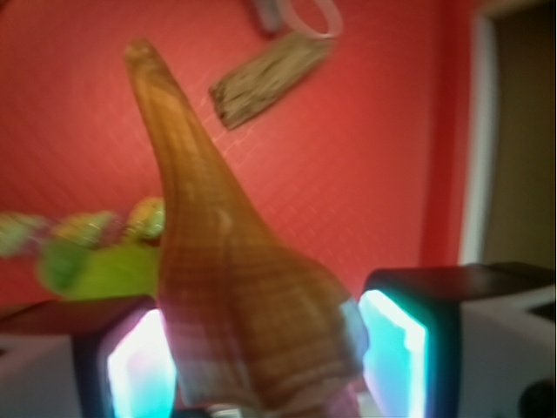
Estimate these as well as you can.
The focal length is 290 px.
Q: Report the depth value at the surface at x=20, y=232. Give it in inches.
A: 4 in
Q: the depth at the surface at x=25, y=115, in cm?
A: 12 cm
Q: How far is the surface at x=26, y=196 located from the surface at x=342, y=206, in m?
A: 0.16 m
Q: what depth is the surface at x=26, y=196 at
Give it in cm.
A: 12 cm
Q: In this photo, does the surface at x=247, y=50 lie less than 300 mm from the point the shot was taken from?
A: yes
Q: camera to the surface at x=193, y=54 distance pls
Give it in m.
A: 0.13 m
